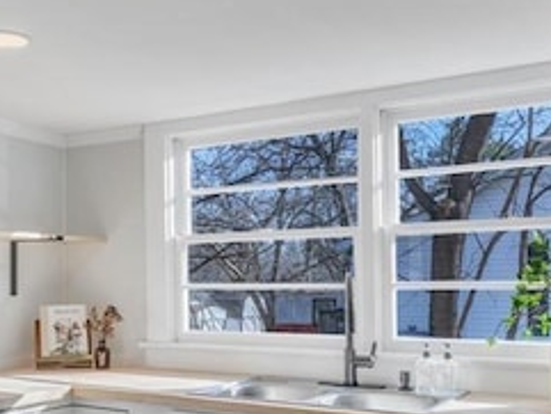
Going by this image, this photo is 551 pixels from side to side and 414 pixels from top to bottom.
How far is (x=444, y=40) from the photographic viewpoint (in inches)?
101

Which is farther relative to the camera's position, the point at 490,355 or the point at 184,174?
the point at 184,174

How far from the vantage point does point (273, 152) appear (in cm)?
346

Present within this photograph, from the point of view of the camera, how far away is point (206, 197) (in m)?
3.59

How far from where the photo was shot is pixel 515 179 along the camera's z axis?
118 inches

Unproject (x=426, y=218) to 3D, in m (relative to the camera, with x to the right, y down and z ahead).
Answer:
(0.60, 0.06, 3.13)

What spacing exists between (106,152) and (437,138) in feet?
5.29

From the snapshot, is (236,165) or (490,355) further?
(236,165)

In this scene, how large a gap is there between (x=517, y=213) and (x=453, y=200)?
0.81 feet

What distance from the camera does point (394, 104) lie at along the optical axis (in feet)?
10.3

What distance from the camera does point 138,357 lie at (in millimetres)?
3536

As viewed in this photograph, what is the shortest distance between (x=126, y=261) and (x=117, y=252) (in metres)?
0.07

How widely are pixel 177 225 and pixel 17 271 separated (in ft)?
2.67

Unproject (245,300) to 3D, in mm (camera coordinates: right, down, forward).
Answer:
(-147, 445, 3436)

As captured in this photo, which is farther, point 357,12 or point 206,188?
point 206,188

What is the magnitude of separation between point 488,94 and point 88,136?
1.90 meters

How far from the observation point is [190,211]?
11.9 feet

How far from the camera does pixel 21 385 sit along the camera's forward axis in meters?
2.78

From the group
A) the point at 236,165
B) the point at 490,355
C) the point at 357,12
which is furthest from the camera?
the point at 236,165

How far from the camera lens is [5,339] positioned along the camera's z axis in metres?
3.35

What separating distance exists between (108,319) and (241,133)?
111 cm

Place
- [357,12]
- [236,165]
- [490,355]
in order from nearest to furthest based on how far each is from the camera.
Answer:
1. [357,12]
2. [490,355]
3. [236,165]

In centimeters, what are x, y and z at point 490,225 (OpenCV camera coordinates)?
(81, 9, 298)
